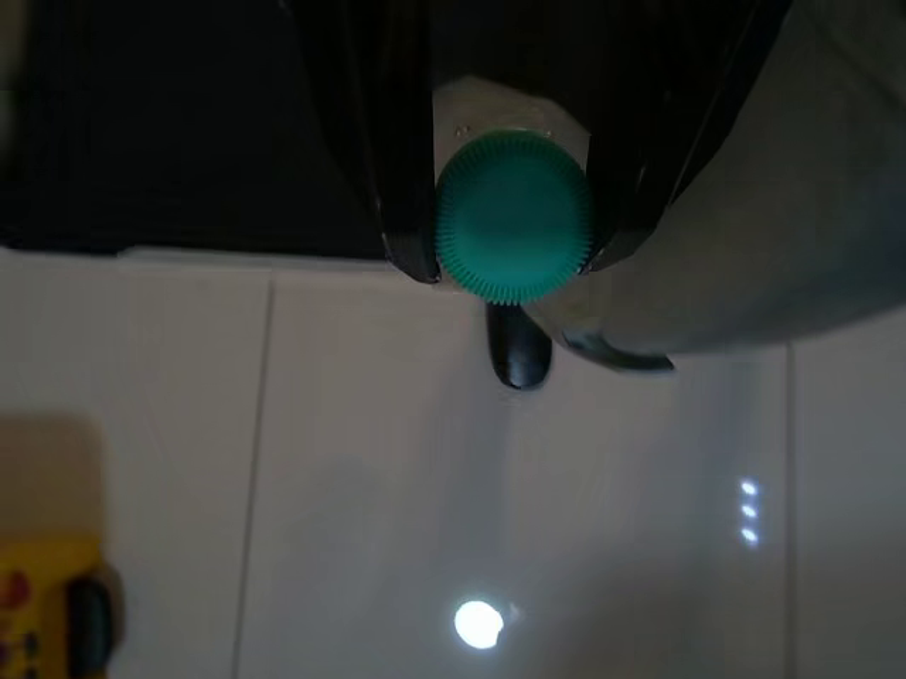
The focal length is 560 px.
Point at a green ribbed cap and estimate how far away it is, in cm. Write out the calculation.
Location: (514, 201)
Endpoints: (513, 130), (513, 303)
Size in the image = 303 − 130 = 173 px
Physical size ≈ 2.8 cm
Depth = focal length × physical size / size in the image = 560 × 2.8 / 173 = 9.1 cm
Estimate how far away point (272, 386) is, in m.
0.583
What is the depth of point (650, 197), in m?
0.078
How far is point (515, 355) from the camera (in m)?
0.566
